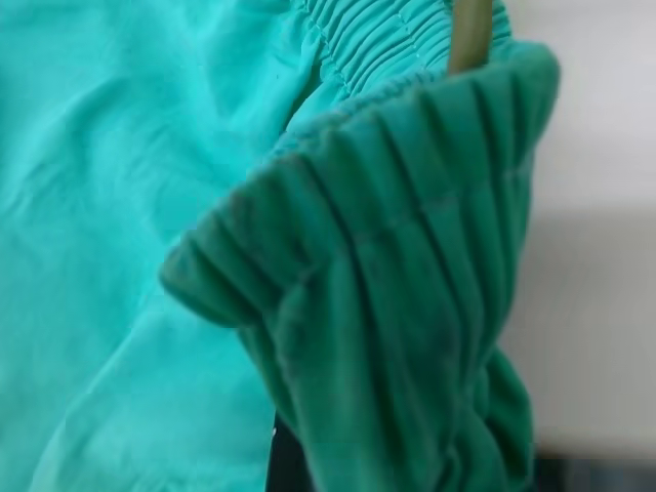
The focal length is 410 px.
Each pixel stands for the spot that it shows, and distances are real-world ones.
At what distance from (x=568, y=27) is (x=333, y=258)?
15.4 centimetres

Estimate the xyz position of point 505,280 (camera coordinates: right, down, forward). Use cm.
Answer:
(3.3, 0.6, 7.2)

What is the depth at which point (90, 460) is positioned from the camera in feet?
0.42

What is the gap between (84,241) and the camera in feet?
0.49

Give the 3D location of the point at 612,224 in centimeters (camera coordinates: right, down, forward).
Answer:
(9.6, -0.7, 13.3)

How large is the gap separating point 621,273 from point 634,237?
0.043 ft

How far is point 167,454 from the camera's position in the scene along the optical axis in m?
0.13

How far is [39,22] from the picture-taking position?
17.5 cm

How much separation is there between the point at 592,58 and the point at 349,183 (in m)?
0.14

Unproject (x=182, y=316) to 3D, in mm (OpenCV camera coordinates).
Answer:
(-47, 24, 134)

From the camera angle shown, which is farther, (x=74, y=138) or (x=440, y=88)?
(x=74, y=138)

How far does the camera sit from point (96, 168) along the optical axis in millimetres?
152

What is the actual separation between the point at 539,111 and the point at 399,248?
3.3 cm

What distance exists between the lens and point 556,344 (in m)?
0.13

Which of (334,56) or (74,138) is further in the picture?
(74,138)

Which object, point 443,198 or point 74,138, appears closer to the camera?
point 443,198

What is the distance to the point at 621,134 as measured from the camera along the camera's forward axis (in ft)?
0.46

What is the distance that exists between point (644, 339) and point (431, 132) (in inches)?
4.51

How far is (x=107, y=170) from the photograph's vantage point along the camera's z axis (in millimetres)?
151

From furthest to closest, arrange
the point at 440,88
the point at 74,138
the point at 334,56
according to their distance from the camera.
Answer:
the point at 74,138 > the point at 334,56 > the point at 440,88

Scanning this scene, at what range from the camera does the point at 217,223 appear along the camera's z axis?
6.1cm

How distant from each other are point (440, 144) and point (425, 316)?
0.03 metres

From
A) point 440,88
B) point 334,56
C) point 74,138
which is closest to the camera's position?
point 440,88
